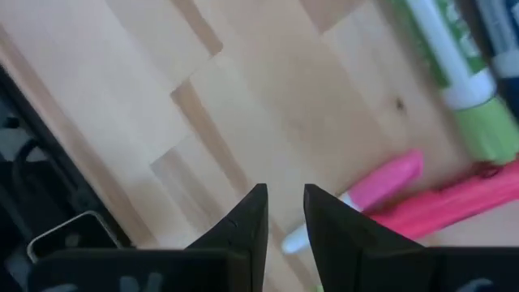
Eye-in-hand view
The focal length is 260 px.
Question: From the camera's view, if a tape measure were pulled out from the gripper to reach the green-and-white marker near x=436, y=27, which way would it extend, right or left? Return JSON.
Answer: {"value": "right"}

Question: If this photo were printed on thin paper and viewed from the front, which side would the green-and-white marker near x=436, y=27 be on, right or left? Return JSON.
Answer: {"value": "right"}

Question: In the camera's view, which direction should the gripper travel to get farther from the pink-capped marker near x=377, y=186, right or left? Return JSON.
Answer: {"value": "left"}

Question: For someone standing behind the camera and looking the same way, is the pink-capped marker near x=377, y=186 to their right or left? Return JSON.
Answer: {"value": "right"}

